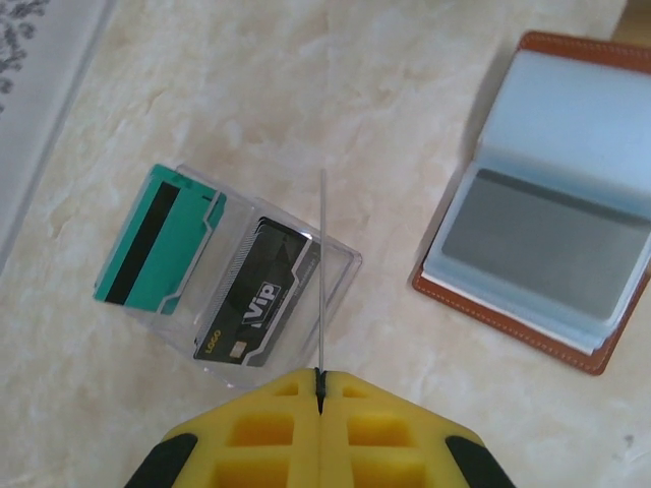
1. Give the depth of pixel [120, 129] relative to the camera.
37.9 centimeters
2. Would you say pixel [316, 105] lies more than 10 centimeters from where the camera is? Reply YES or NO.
YES
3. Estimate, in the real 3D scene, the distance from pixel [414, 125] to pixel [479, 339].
13.8 centimeters
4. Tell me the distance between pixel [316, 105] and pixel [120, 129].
20.7 centimeters
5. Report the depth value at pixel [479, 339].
22.5 centimeters
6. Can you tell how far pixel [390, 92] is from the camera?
27.0 centimeters
